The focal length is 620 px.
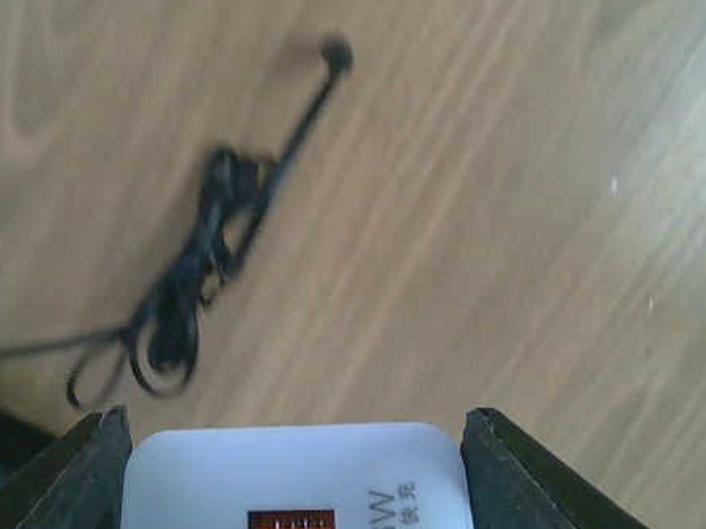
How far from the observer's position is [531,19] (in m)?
0.171

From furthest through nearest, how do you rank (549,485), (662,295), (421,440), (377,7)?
(662,295), (377,7), (421,440), (549,485)

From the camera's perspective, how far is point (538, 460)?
75 millimetres

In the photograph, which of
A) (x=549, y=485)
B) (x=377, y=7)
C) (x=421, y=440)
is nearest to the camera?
(x=549, y=485)

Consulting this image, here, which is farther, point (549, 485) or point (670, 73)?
point (670, 73)

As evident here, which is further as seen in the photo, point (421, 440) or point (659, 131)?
point (659, 131)

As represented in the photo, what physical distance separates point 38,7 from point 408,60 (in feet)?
0.368

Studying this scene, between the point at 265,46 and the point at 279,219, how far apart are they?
2.03 inches

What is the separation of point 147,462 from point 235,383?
0.117 m

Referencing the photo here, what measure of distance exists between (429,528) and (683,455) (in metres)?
0.154

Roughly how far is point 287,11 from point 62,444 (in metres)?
0.136

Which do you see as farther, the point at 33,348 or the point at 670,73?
the point at 33,348

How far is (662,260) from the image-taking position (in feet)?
0.617

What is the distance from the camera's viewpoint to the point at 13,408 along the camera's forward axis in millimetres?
211

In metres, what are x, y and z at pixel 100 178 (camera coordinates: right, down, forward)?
(-0.080, -0.027, 0.187)

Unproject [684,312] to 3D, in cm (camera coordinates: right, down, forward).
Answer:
(9.7, 1.4, 19.2)

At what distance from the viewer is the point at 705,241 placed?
0.611 ft

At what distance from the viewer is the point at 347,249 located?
19.0 centimetres

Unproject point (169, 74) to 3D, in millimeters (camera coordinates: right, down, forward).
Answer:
(-55, -57, 178)

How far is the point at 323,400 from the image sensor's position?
0.205 m

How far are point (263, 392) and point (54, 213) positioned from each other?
3.54 inches

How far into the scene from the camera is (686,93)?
175 millimetres

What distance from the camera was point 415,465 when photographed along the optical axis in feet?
0.288
